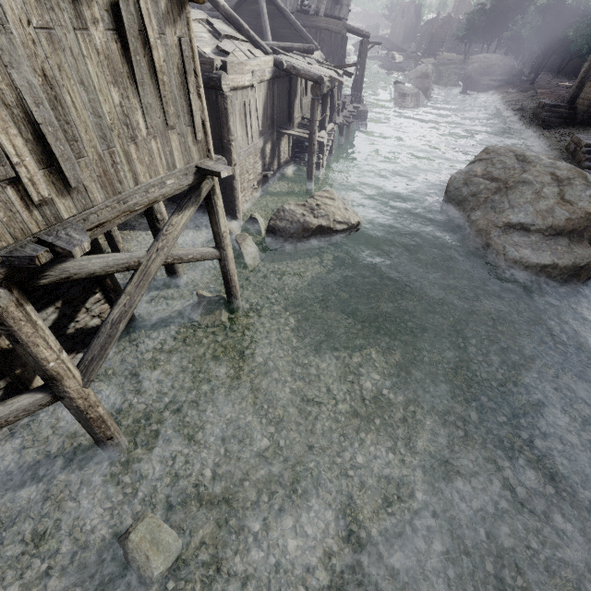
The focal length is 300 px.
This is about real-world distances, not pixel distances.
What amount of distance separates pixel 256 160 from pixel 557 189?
1246cm

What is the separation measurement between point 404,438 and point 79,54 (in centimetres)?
888

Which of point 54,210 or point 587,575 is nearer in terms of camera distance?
point 54,210

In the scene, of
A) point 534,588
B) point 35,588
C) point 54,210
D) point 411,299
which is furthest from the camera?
point 411,299

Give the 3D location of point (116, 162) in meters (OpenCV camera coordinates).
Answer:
(-2.76, -2.06, 4.57)

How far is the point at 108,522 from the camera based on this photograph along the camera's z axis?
540 centimetres

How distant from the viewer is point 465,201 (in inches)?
560

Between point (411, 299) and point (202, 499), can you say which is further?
point (411, 299)

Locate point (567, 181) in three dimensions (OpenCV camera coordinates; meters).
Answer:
(10.48, -4.40, 11.39)

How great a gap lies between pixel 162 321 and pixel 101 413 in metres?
3.72

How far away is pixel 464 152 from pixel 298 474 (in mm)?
26672

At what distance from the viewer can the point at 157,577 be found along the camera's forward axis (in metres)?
4.80

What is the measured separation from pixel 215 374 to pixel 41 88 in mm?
6337

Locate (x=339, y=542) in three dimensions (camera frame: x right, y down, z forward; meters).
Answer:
(0.81, 4.55, 5.44)

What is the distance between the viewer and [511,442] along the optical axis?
693cm

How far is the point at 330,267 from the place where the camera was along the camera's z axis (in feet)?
38.4

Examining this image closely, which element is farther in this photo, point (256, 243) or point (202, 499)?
point (256, 243)

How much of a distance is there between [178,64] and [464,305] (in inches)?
419

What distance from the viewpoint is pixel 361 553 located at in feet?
17.5

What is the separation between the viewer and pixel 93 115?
4.08 metres

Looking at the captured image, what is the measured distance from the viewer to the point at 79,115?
3916mm

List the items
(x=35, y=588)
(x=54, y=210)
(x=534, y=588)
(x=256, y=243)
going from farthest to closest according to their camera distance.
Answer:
(x=256, y=243) → (x=534, y=588) → (x=35, y=588) → (x=54, y=210)

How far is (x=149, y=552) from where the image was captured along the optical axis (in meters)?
4.73
